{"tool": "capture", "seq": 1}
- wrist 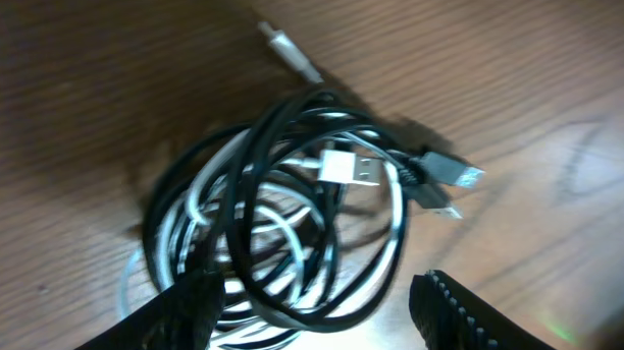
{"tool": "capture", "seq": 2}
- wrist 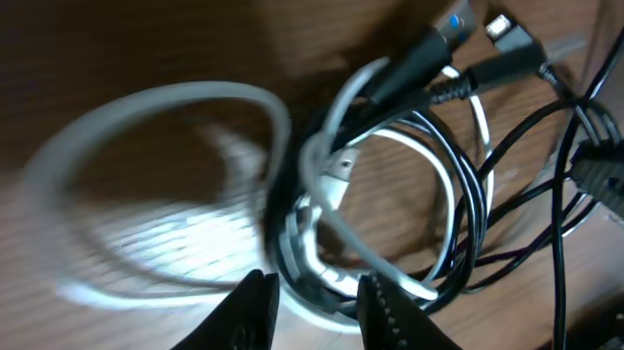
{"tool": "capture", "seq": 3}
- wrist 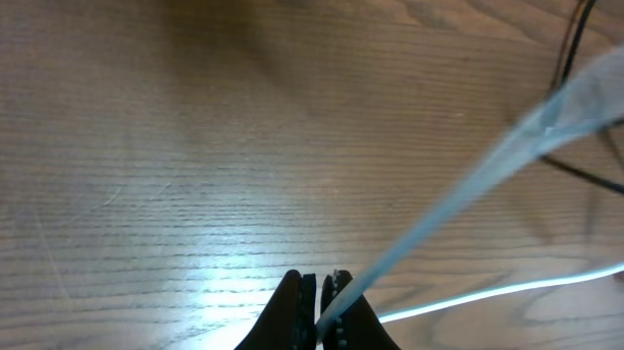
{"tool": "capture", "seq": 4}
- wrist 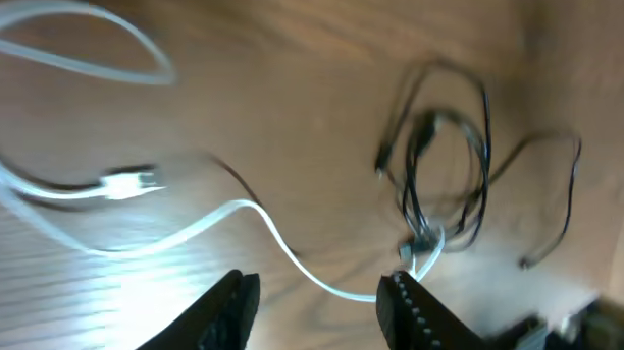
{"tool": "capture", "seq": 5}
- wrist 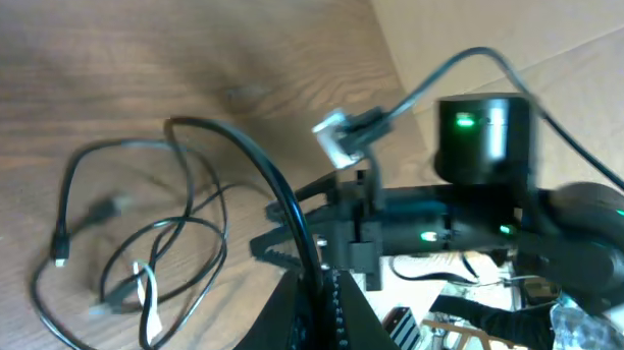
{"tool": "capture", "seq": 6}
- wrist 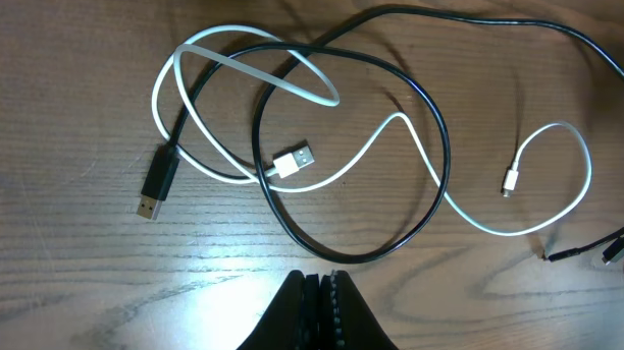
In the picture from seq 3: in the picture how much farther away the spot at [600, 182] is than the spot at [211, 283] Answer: Close to 3.3 inches.
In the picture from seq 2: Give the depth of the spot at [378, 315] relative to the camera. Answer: Somewhere near 3.0 inches.
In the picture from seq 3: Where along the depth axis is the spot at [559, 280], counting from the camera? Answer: 11.6 inches or so.
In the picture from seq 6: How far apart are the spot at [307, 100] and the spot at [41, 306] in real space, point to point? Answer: Roughly 8.2 inches in a straight line.
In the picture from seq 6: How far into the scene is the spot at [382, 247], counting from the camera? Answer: Around 10.4 inches.
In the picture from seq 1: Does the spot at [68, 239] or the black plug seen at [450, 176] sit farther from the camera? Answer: The black plug seen at [450, 176] is deeper.
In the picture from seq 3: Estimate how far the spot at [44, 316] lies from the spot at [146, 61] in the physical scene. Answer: Close to 5.6 inches.
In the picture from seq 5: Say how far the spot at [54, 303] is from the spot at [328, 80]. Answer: About 20.5 inches.
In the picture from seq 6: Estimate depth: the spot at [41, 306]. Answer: The depth is 8.0 inches.
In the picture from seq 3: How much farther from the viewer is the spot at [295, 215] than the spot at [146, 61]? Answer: By about 1.6 inches.
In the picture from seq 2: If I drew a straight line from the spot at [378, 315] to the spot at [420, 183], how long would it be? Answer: Just about 3.1 inches.
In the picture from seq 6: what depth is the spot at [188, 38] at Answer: I'd estimate 7.7 inches.
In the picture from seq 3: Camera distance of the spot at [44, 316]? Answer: Maybe 6.9 inches.
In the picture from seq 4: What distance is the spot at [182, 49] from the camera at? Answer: It's roughly 7.8 inches from the lens.
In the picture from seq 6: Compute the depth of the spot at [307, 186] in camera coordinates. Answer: About 9.3 inches.
